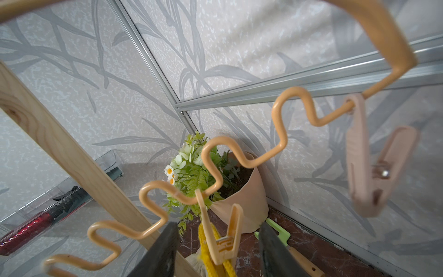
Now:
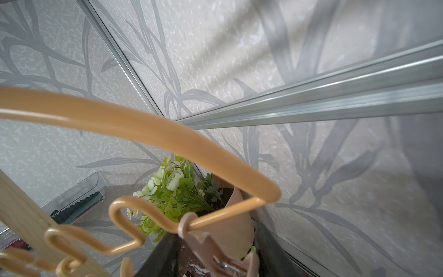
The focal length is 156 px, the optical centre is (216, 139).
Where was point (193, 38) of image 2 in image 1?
[236, 9]
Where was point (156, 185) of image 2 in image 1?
[185, 160]
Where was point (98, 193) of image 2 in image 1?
[117, 169]
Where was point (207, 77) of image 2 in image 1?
[243, 52]
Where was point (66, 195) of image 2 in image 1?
hidden
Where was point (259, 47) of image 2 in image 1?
[318, 18]
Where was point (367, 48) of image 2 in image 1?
out of view
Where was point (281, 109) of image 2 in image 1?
[342, 80]
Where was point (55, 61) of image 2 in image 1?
[64, 32]
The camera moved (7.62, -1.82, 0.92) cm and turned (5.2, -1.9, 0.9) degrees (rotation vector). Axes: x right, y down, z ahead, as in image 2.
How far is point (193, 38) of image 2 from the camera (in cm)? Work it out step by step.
Same point in image 1: (236, 9)
Lens distortion: small, but non-square pixels can throw off triangulation
Depth ≈ 26.3 cm
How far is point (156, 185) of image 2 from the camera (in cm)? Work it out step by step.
Same point in image 1: (185, 160)
Lens distortion: small
With the camera's turn undone = (185, 160) rotated by (-5.2, 1.9, -0.9) degrees = (190, 175)
Disparity in x = 190 - 156 = 34 px
Pixels from centre = 190 - 216 = -26 px
Depth = (focal length × move right - pixels from centre × move ahead) / disparity = (156 × 7.62 - (-26) × 0.92) / 34 = (1188.72 - (-23.92)) / 34 = 1212.64 / 34 = 35.7 cm
